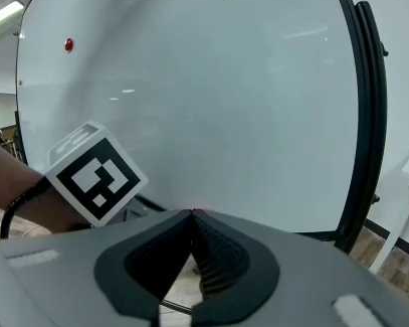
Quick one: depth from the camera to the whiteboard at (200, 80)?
17.5cm

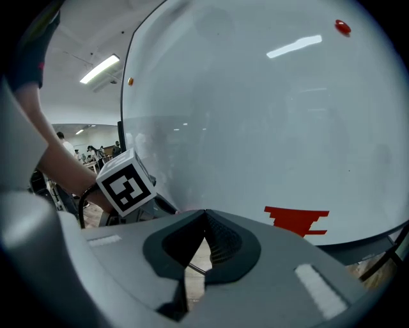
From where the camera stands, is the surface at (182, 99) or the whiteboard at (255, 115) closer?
the whiteboard at (255, 115)

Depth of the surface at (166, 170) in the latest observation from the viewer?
22.9cm

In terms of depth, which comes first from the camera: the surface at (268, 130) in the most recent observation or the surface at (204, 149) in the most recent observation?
the surface at (268, 130) in the most recent observation

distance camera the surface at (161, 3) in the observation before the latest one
14.0cm

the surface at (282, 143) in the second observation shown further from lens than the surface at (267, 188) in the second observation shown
no

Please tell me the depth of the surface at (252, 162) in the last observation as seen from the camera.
12.7cm

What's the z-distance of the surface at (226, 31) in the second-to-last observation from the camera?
14.1cm

